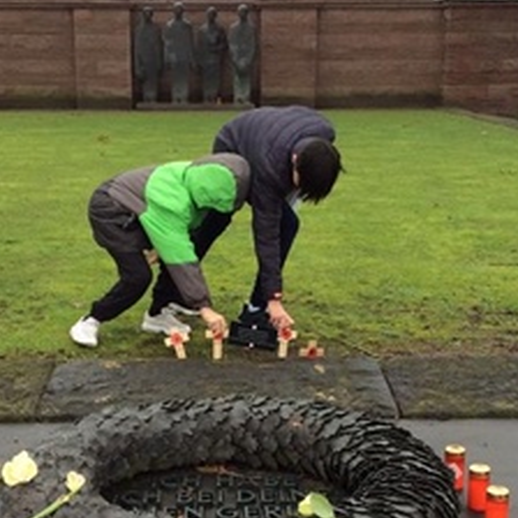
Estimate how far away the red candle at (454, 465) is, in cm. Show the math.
Endpoints: (457, 444), (458, 492)
True span ≈ 13.5 cm
Apparent span = √((458 - 457)² + (492 - 444)²) = 48 px
Focal length ≈ 1100 px
Depth = focal length · true span / apparent span = 1100 · 13.5 / 48 = 309.4 cm
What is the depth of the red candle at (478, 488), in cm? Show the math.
Endpoints: (480, 463), (477, 514)
True span ≈ 13.3 cm
Apparent span = √((480 - 477)² + (514 - 463)²) = 51 px
Depth = focal length · true span / apparent span = 1100 · 13.3 / 51 = 286.9 cm
